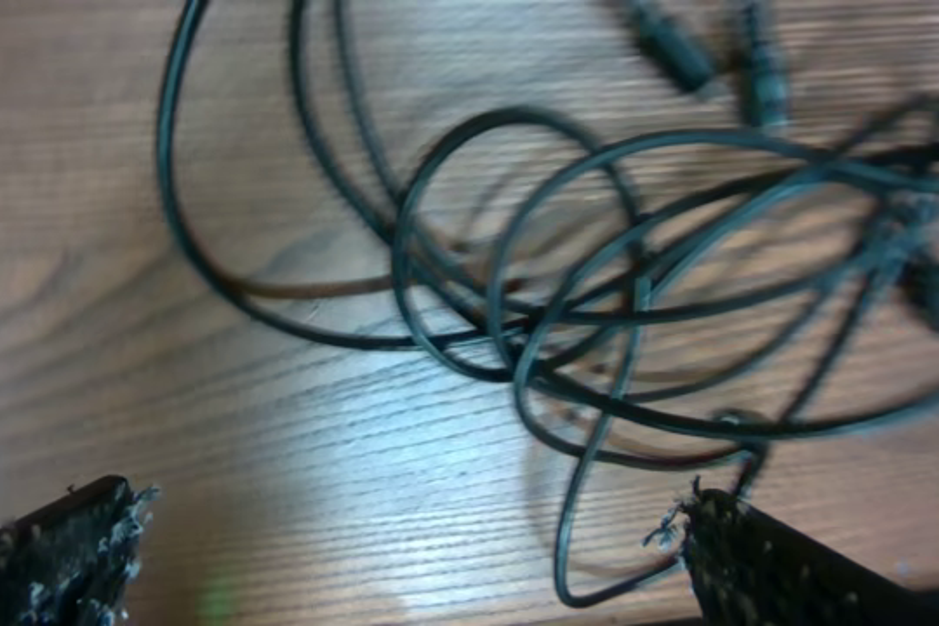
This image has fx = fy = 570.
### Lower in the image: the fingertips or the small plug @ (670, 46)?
the fingertips

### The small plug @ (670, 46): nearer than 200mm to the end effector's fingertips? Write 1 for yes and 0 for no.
1

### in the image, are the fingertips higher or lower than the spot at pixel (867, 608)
higher

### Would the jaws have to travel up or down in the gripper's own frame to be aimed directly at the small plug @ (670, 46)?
up

